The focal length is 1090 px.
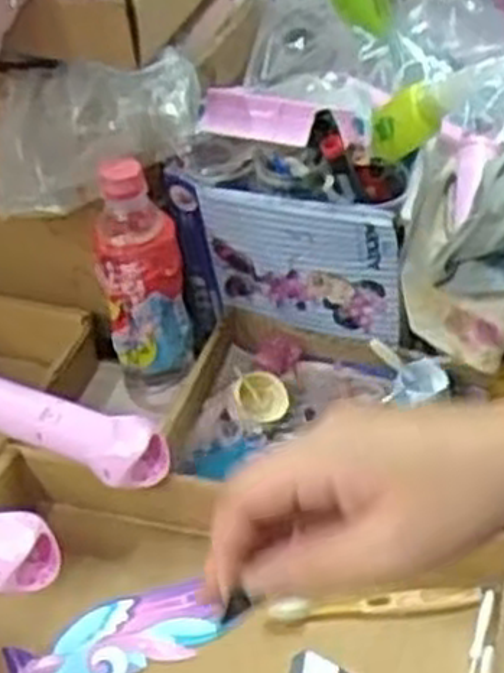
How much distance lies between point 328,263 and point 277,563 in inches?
18.12

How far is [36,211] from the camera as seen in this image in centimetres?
81.1

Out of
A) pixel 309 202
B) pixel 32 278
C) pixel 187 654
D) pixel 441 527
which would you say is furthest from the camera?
pixel 32 278

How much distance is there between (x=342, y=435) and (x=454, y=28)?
0.745 m

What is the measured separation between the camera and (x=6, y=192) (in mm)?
806

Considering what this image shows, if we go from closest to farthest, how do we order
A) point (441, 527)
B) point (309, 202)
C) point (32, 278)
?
point (441, 527) < point (309, 202) < point (32, 278)

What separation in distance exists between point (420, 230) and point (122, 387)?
0.263 meters

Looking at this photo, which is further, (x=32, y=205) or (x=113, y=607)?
(x=32, y=205)

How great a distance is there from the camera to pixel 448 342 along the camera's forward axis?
0.827 m

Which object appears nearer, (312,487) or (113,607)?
(312,487)

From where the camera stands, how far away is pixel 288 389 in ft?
2.846

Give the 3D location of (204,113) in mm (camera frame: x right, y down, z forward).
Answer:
(-36, -171, 850)

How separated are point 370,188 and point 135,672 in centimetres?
38.3

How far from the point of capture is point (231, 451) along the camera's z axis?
0.813 meters

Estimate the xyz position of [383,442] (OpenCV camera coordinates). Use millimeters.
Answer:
(46, 37, 377)

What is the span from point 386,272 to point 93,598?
0.317 m

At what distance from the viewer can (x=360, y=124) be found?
0.812 m

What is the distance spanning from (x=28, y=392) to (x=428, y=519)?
1.520 feet

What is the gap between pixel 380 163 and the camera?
820mm

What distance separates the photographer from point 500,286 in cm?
79.3

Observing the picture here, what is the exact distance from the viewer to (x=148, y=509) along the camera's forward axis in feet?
2.549

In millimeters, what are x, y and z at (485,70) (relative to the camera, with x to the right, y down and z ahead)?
(218, -247, 1008)
